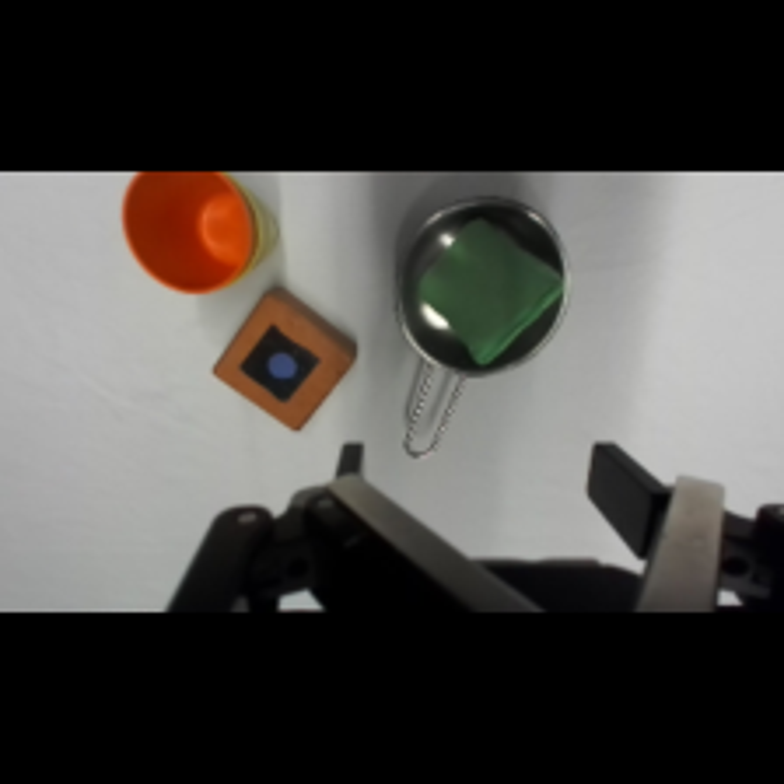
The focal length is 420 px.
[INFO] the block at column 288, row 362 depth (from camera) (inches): 14.1
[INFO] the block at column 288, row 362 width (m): 0.092
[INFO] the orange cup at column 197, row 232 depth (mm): 344
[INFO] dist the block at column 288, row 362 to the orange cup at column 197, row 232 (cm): 12.6
